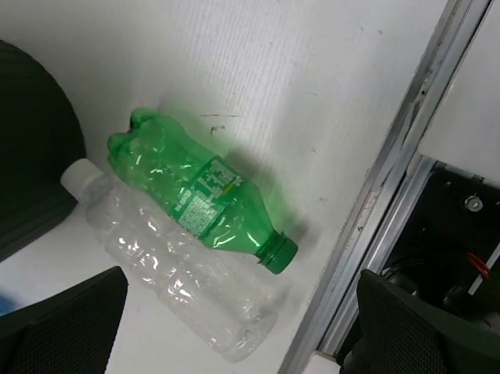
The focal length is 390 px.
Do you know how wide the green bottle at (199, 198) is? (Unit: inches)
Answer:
I'd put it at 2.3 in.
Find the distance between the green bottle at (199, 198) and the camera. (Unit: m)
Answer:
Its depth is about 0.273 m.
